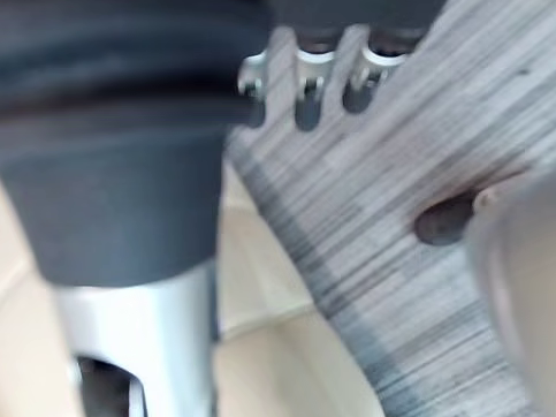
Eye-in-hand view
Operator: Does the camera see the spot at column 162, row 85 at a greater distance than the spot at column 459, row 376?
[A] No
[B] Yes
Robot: [A]
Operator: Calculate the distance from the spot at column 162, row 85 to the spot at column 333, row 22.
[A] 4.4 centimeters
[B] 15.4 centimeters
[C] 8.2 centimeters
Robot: [A]
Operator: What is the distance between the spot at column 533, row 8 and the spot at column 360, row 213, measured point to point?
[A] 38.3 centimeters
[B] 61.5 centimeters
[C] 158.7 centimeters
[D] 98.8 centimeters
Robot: [A]
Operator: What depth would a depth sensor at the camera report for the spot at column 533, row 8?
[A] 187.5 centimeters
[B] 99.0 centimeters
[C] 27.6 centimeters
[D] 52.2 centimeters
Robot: [D]
